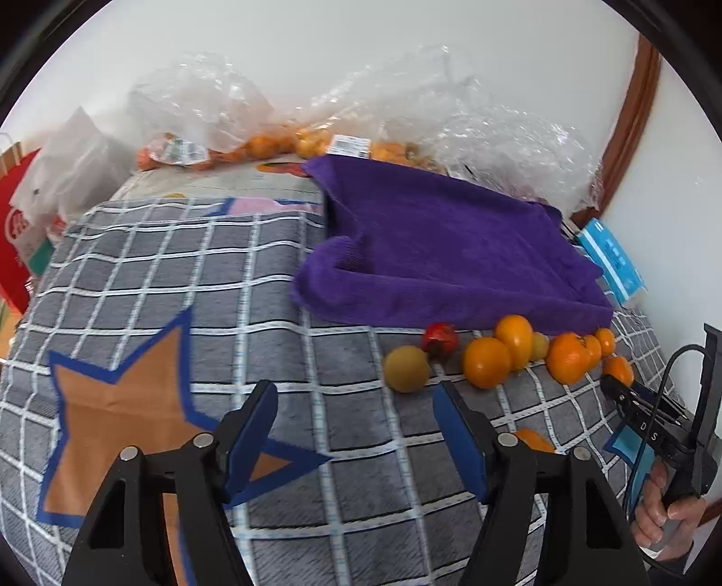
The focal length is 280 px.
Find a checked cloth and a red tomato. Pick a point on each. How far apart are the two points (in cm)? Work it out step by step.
Checked cloth: at (181, 271), depth ≈ 17.8 cm
Red tomato: at (440, 338), depth ≈ 16.7 cm
Gap in the image plane ≈ 19.1 cm
Depth gap = 17.8 - 16.7 = 1.1 cm
Distance = √(gap in the image plane² + depth gap²) = √(19.1² + 1.1²) = 19.1 cm
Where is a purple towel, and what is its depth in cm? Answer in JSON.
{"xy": [451, 253], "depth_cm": 25.0}
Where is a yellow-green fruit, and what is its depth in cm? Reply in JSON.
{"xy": [406, 368], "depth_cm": 14.7}
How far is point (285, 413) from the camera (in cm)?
13.1
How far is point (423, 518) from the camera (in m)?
0.106
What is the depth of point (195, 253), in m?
0.192
